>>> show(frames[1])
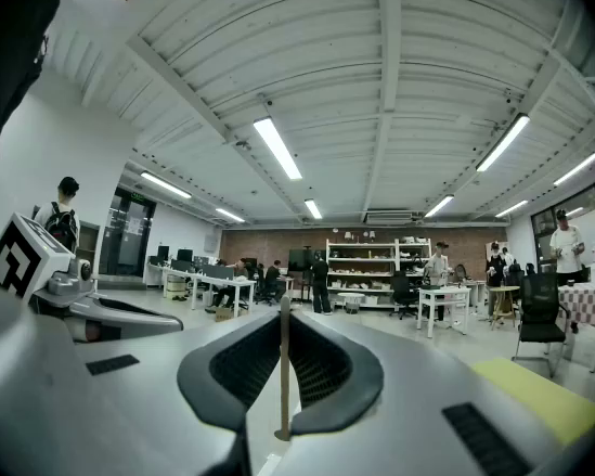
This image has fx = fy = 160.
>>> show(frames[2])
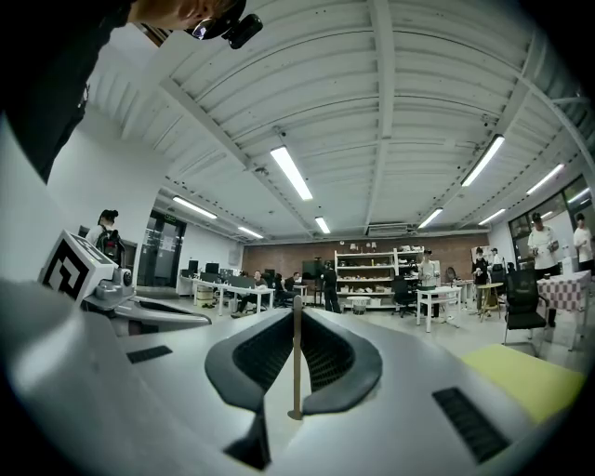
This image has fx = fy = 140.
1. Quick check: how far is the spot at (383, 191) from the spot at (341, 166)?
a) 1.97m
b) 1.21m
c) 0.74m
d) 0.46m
b
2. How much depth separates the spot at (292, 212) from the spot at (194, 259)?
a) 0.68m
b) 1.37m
a
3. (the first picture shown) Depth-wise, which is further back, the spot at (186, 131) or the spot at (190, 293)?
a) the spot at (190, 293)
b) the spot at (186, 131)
a
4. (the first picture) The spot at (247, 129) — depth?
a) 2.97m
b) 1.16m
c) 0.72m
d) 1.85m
d
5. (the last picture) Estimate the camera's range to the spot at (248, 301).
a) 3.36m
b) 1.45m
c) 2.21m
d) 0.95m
a
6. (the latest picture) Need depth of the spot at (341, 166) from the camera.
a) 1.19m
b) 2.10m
b
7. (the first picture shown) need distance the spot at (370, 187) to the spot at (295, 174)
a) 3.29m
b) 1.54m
b
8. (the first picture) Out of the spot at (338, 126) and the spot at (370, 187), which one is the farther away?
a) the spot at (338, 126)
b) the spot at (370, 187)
b
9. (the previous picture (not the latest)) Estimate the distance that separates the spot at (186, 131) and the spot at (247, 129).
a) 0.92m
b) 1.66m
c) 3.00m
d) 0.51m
a
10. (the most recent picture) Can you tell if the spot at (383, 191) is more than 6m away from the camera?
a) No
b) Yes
a
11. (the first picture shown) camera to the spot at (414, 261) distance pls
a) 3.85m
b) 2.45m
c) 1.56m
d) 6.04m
a
